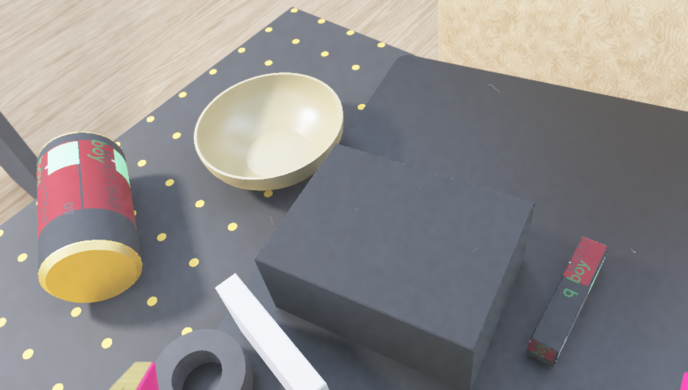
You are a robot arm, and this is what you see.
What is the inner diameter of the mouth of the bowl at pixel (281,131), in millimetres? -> 117 millimeters
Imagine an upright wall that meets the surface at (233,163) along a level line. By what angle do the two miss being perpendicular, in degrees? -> 30°
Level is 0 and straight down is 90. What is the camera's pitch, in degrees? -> 50°
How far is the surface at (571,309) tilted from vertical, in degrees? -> 90°
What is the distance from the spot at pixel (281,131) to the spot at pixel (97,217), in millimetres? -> 174 millimeters
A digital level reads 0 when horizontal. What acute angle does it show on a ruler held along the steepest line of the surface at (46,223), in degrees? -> 30°
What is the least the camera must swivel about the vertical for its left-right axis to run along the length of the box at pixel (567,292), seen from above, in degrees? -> 56°
